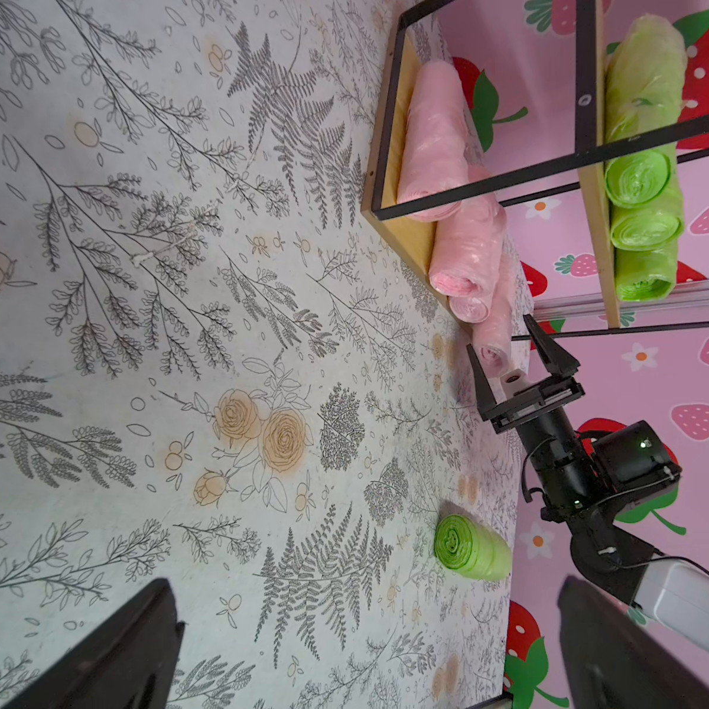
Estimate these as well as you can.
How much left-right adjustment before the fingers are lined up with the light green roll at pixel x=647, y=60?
For the light green roll at pixel x=647, y=60: 206 millimetres right.
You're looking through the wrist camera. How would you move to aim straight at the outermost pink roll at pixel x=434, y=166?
Slide 50 millimetres right and 79 millimetres up.
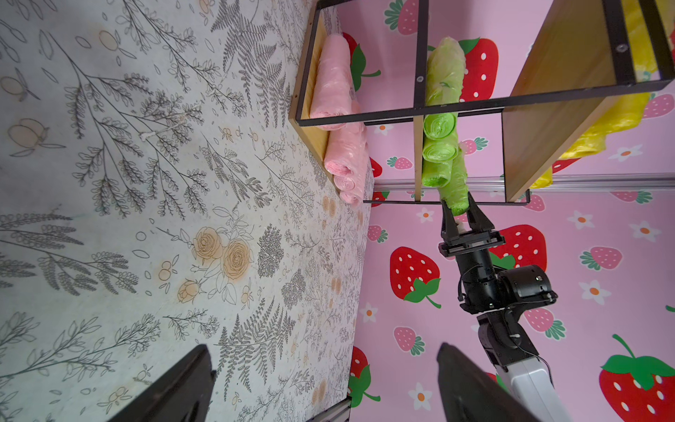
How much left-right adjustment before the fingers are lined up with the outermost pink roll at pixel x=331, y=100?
For the outermost pink roll at pixel x=331, y=100: 4 millimetres right.
